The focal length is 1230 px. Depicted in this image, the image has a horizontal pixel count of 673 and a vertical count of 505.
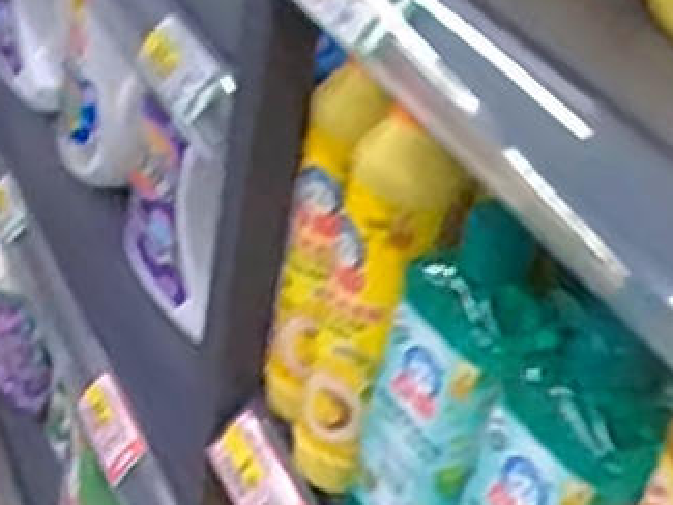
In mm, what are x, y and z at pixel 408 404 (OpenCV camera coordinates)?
(33, 70, 572)

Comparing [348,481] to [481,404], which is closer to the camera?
[481,404]

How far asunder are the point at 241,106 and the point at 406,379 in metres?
0.17

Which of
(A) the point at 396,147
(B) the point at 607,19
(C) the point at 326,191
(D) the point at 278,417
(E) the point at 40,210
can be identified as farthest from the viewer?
(E) the point at 40,210

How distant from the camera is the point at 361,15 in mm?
509

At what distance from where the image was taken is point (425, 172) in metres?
0.55

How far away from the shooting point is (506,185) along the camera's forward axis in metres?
0.46

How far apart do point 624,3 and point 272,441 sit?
0.32 metres

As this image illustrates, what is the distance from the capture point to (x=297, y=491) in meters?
0.66

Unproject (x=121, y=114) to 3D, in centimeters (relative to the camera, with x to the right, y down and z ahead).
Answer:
(-19.5, -12.5, 110.9)

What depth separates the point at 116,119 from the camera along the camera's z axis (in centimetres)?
112.0

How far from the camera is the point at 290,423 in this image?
67.4 centimetres

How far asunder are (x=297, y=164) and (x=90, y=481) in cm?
62.6

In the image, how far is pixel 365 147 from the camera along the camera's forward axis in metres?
0.57

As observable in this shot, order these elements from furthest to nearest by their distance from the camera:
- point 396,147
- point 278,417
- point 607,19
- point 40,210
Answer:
1. point 40,210
2. point 278,417
3. point 396,147
4. point 607,19

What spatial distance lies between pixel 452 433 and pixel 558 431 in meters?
0.06

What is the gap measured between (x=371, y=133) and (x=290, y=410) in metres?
0.18

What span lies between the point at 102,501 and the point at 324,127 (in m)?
0.67

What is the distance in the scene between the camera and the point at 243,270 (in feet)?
2.26

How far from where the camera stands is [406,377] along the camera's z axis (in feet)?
1.87

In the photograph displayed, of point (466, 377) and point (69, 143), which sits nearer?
point (466, 377)

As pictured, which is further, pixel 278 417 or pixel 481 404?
pixel 278 417

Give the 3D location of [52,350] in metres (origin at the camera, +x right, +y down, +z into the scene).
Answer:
(-0.316, 0.110, 1.356)
